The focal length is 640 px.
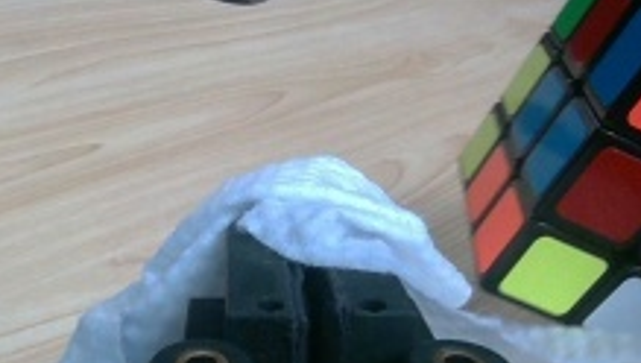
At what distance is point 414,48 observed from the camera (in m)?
0.382

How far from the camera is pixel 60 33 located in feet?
0.985

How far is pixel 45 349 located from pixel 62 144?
0.096 m

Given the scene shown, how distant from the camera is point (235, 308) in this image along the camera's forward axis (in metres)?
0.078

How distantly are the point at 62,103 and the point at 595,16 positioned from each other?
0.207 m

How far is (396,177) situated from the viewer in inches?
11.27

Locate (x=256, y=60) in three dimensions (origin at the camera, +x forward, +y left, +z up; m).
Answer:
(0.328, 0.034, 0.061)

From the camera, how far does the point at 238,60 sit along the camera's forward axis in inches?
12.73

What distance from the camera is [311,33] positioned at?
363mm

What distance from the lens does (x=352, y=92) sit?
0.329 meters

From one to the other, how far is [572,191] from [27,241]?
168 mm

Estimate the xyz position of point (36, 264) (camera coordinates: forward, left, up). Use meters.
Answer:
(0.197, 0.093, -0.027)

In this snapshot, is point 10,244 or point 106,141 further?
point 106,141

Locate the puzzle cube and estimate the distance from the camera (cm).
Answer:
(624, 171), 11.1 cm

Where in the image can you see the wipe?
(317, 215)

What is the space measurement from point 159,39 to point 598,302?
254 mm

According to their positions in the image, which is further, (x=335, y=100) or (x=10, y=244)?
(x=335, y=100)

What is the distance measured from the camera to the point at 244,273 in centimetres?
8.8

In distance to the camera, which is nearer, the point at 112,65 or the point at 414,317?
the point at 414,317
